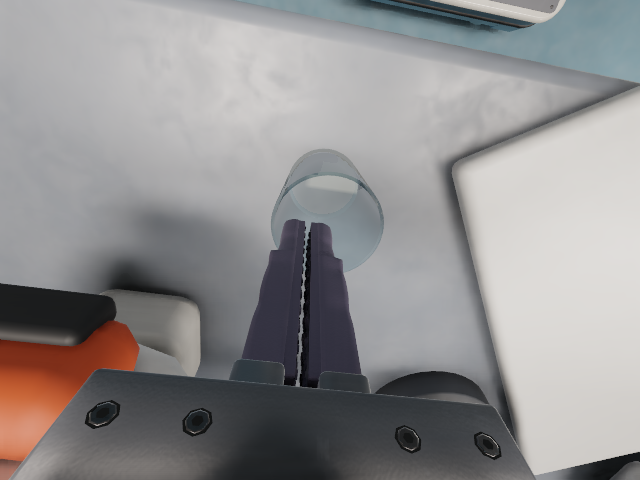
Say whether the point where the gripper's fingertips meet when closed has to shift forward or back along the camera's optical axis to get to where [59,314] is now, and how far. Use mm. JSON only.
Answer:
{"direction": "back", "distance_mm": 39}

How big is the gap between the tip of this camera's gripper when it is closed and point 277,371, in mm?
103

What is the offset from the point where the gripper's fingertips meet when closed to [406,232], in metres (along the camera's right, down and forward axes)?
(0.087, -0.004, 0.111)

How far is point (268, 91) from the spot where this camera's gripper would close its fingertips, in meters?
0.126

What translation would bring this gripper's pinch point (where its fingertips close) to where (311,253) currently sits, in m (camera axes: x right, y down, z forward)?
(0.004, 0.009, -0.036)

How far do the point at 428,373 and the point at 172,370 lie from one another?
29.3 centimetres

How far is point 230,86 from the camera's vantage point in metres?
0.223

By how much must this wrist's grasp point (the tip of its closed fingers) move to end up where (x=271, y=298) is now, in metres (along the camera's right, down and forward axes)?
(-0.008, 0.022, -0.069)

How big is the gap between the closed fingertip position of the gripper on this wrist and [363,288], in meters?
0.156

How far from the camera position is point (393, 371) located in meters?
0.361

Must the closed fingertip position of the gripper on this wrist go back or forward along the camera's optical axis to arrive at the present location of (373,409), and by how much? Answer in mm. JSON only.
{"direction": "back", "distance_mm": 110}

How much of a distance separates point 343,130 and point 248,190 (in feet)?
0.306

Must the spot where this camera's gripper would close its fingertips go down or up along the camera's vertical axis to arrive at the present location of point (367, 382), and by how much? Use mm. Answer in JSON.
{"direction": "down", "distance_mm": 38}

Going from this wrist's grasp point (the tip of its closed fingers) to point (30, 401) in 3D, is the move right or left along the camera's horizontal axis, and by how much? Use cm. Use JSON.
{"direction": "left", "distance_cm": 9.3}

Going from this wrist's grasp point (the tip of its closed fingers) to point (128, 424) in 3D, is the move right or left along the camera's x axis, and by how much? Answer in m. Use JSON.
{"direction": "left", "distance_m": 0.023}

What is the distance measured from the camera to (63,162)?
0.246 metres

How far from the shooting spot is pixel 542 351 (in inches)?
12.40

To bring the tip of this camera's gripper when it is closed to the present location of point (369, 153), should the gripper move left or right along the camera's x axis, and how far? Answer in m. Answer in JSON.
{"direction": "right", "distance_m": 0.048}

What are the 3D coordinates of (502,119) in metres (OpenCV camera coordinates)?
(0.143, -0.094, 0.236)
